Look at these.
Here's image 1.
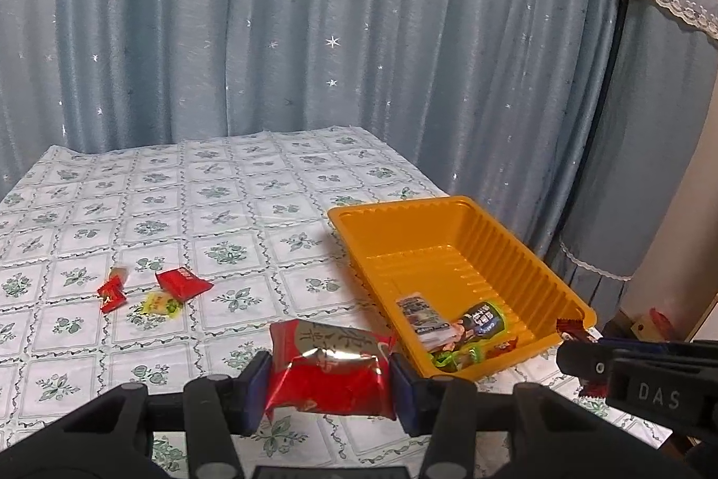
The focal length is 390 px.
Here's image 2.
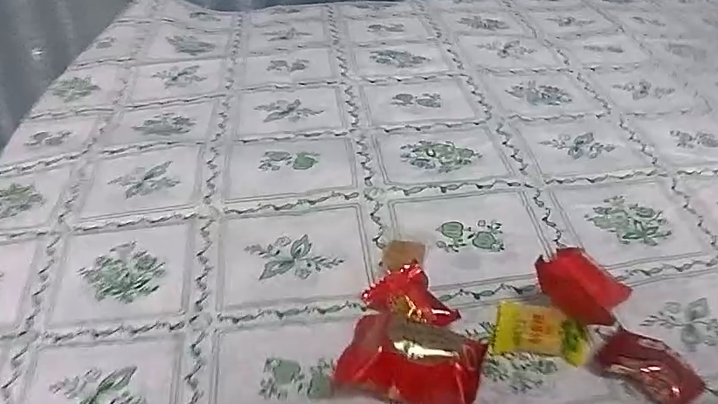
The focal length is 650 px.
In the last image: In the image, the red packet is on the right.
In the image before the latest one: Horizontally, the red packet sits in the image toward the left.
